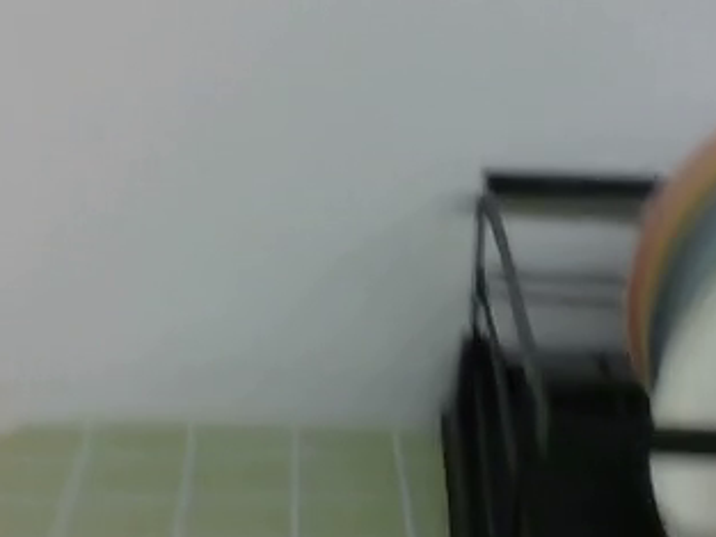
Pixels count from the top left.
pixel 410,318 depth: 72.4 cm.
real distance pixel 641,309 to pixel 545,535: 10.6 cm.
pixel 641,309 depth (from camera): 55.5 cm.
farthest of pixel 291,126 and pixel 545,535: Pixel 291,126.
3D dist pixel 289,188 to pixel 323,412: 12.7 cm.
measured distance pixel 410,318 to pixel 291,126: 12.0 cm.
